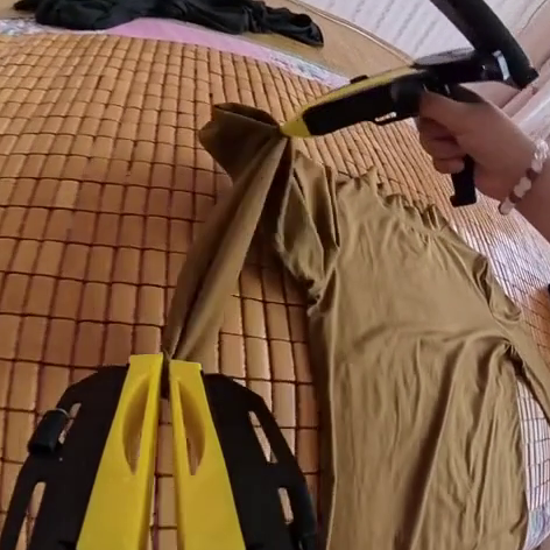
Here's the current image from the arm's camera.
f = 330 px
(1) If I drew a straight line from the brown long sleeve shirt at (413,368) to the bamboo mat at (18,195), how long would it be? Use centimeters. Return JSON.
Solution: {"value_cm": 58.2}
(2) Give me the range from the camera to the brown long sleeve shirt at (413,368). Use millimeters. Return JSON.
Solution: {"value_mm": 460}
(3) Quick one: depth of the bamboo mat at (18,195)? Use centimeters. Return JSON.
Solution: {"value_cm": 32.7}
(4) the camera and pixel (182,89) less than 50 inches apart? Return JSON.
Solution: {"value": true}
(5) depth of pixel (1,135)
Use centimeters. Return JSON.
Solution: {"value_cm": 36.8}
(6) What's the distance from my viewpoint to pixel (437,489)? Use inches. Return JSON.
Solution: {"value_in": 15.4}
